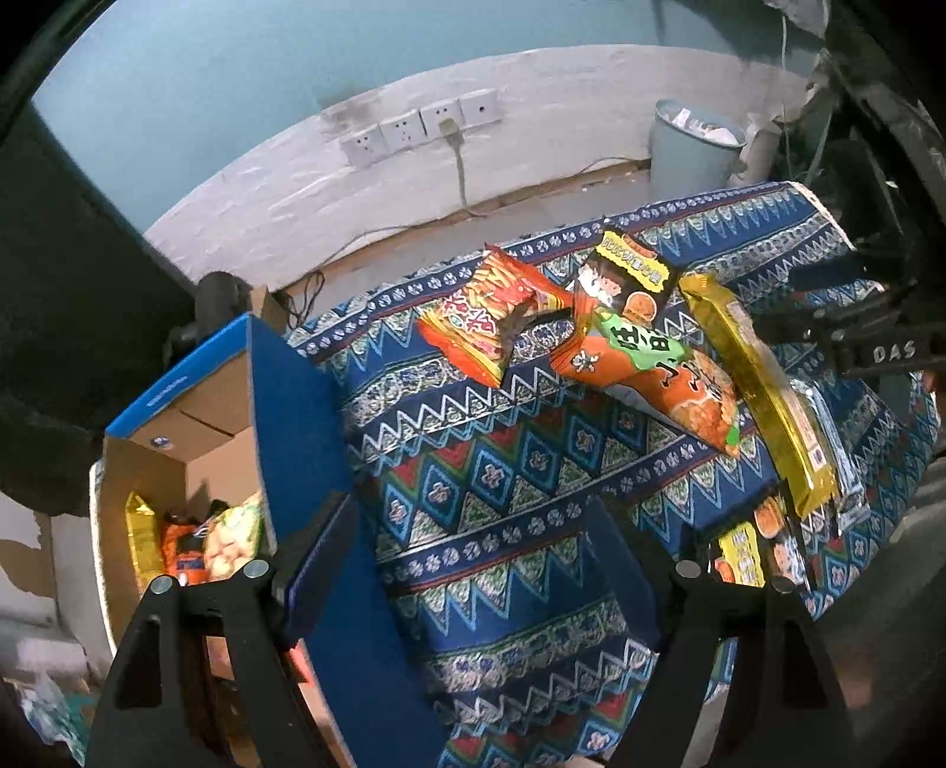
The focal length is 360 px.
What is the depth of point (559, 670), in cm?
17.7
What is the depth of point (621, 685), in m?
0.164
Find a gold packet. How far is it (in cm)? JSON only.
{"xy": [754, 382], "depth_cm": 22.0}
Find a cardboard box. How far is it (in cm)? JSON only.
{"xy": [231, 446], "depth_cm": 29.9}
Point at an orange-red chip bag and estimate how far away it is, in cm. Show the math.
Position in the image: (474, 326)
Edges: (450, 362), (533, 267)
Apparent size = sqrt((533 - 450)**2 + (362 - 267)**2) = 126 px
Real size ~ 9.0 cm
Depth = focal length * real size / apparent size = 360 * 9.0 / 126 = 25.7 cm
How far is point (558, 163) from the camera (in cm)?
77.5
